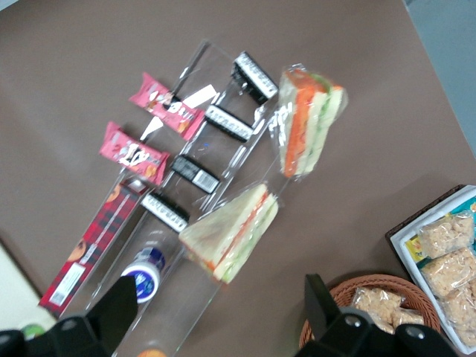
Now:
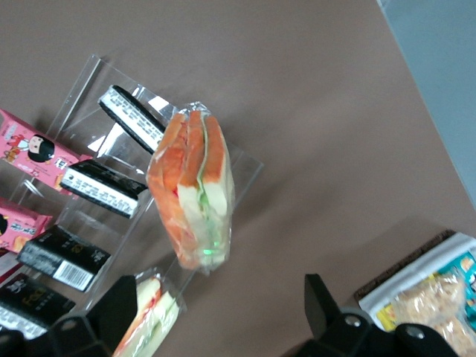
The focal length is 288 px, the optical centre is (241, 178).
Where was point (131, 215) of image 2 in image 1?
[247, 140]
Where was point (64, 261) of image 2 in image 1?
[200, 170]
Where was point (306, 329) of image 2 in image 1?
[347, 262]
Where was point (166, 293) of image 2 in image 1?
[271, 194]
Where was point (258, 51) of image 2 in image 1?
[318, 42]
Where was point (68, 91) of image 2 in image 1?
[179, 66]
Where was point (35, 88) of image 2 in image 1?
[156, 63]
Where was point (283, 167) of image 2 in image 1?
[333, 129]
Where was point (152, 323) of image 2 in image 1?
[266, 209]
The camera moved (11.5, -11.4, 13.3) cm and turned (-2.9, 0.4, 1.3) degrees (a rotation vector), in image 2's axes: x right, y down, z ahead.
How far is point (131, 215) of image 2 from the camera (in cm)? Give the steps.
Match in image 1: (247, 140)
Lens distortion: small
Without the rotation = (247, 140) rotated by (2.9, -0.4, -1.3) degrees = (244, 125)
Parallax in x = 244 - 131 = 113 px
Pixels from centre = 244 - 241 = 3 px
Depth = (focal length * move right - pixels from centre * move ahead) / parallax = (288 * 11.5 - 3 * 13.3) / 113 = (3312 - 39.9) / 113 = 3272.1 / 113 = 29.0 cm
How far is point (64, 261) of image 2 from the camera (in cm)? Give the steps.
Match in image 1: (200, 170)
Lens distortion: small
Without the rotation = (200, 170) rotated by (2.9, -0.4, -1.3) degrees = (197, 156)
Parallax in x = 197 - 64 = 133 px
Pixels from centre = 197 - 241 = -44 px
Depth = (focal length * move right - pixels from centre * move ahead) / parallax = (288 * 11.5 - (-44) * 13.3) / 133 = (3312 - (-585.2)) / 133 = 3897.2 / 133 = 29.3 cm
